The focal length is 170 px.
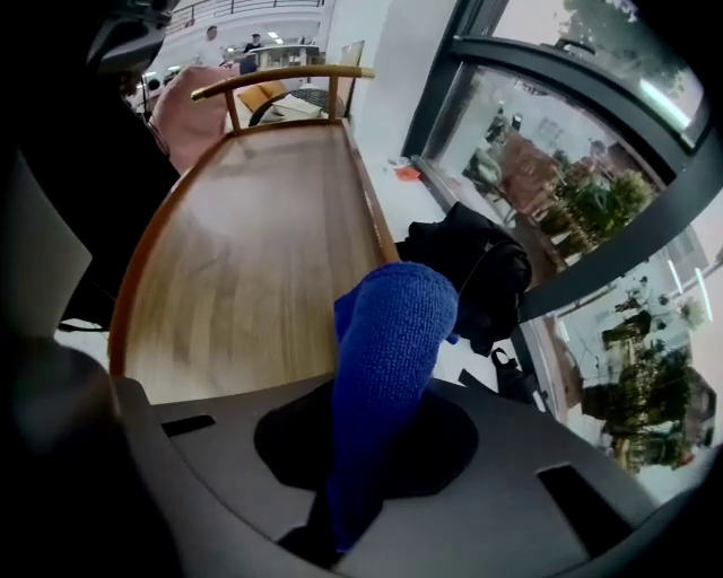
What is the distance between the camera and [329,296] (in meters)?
0.130

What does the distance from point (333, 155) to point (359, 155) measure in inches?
1.98

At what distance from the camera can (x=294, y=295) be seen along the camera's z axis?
12.7 centimetres

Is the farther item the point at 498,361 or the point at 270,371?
the point at 498,361

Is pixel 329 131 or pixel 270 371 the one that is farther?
pixel 329 131

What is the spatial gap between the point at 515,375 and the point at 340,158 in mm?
638

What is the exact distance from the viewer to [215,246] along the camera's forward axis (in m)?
0.136

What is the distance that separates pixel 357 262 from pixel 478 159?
1.386 meters

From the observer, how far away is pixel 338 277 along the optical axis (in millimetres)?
139

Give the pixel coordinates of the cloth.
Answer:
(390, 340)

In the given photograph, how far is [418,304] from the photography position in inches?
2.56

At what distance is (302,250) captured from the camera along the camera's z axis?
0.146 metres

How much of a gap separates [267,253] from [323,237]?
54 mm

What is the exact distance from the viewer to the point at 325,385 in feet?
0.264

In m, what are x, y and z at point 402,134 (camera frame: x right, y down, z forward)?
(0.170, -0.769, 0.686)

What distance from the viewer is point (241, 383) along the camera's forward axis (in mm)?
93

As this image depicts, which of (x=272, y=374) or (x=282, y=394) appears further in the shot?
(x=272, y=374)

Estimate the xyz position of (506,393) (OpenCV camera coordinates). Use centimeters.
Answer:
(36.6, 28.4, 33.6)
